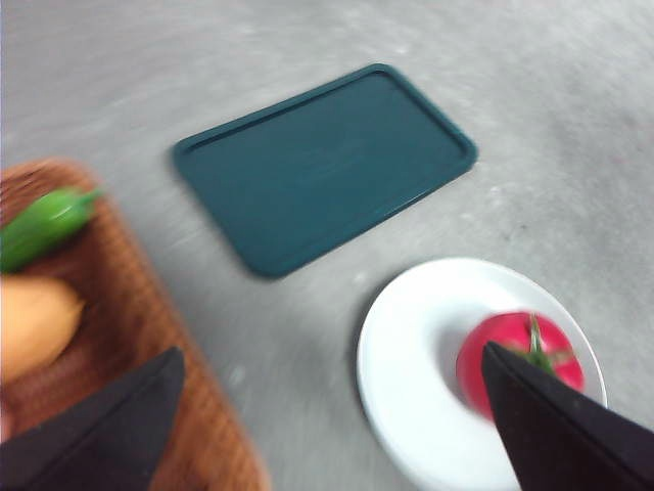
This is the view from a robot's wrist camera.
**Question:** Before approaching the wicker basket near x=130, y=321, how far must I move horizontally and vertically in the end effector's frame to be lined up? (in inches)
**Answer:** Shift 5 inches to the left and 3 inches down.

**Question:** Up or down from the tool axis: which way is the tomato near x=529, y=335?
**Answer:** To aim directly at the tomato near x=529, y=335, the end effector must shift, in its own frame, down.

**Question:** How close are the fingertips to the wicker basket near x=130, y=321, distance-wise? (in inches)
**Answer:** Around 9 inches to the wicker basket near x=130, y=321.

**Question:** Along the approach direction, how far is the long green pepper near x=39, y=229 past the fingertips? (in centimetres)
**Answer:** 18 centimetres.

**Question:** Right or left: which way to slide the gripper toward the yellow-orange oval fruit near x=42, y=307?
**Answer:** Left, judging by the image.

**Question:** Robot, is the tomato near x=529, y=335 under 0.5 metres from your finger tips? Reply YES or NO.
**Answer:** YES

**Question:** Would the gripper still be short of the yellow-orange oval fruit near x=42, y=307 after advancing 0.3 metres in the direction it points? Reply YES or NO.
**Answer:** NO

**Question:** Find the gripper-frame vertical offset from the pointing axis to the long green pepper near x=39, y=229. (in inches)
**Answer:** Go 1 inch down.

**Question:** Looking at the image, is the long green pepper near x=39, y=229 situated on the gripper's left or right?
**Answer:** Looks like left.

